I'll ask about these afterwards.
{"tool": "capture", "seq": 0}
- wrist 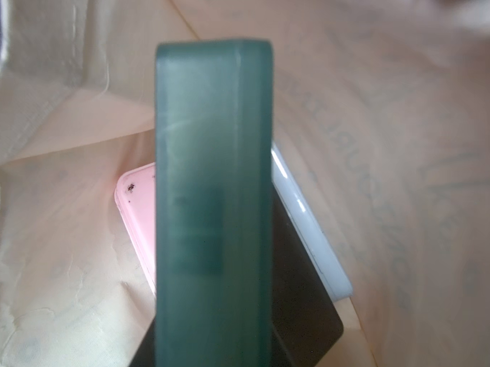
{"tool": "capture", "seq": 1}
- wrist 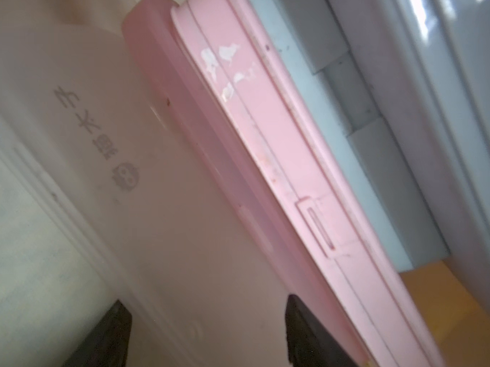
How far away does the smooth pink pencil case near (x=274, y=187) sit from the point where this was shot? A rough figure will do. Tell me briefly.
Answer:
0.10 meters.
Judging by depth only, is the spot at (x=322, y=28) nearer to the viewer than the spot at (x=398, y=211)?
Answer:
Yep.
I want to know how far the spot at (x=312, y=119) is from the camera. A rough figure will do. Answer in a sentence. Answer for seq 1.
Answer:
The spot at (x=312, y=119) sits about 0.10 meters away.
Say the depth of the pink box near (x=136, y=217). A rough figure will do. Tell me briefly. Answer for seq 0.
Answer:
Close to 0.22 meters.
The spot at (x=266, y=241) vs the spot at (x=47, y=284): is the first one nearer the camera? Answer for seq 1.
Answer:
Nope.
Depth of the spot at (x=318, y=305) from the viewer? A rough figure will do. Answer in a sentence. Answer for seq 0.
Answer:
It's 0.23 meters away.
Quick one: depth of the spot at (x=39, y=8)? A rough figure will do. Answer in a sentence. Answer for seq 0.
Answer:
That's 0.06 meters.
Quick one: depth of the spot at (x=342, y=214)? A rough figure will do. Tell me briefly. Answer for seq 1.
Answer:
About 0.11 meters from the camera.
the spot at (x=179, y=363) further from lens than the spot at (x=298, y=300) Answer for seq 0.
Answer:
Nope.
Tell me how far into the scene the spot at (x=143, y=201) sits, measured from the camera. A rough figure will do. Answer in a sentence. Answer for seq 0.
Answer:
I'd estimate 0.22 meters.
